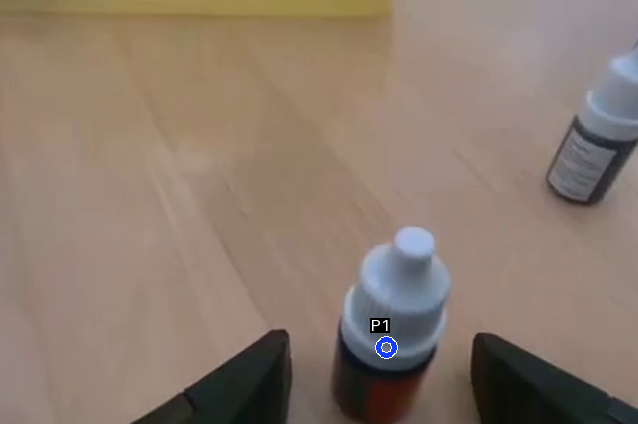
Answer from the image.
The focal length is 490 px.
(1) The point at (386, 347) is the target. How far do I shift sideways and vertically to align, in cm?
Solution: left 0.4 cm, then up 1.7 cm
